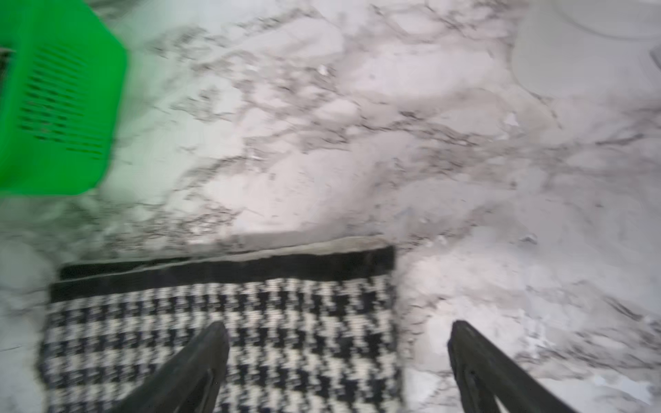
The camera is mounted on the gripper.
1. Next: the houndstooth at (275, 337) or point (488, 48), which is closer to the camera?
the houndstooth at (275, 337)
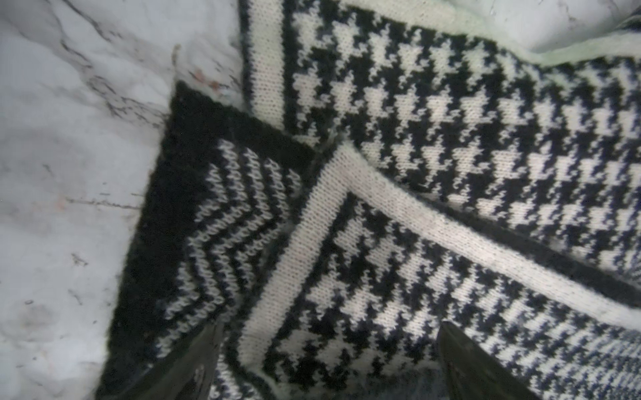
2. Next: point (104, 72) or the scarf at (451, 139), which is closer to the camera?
point (104, 72)
